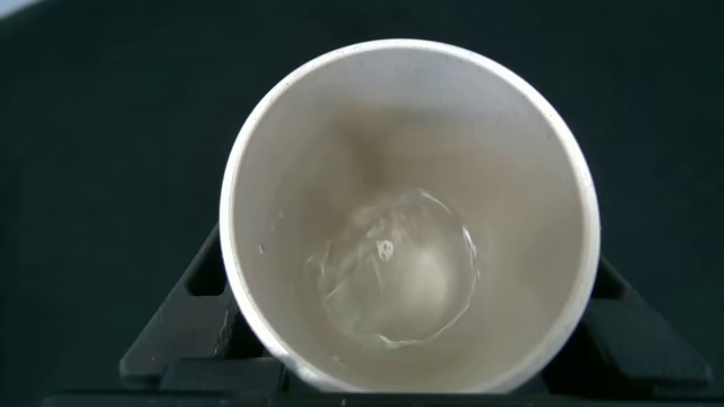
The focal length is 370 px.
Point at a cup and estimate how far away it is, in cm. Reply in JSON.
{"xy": [401, 112], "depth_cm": 10.1}
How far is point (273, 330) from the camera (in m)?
0.06
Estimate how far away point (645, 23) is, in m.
0.23
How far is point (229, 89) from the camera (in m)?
0.23
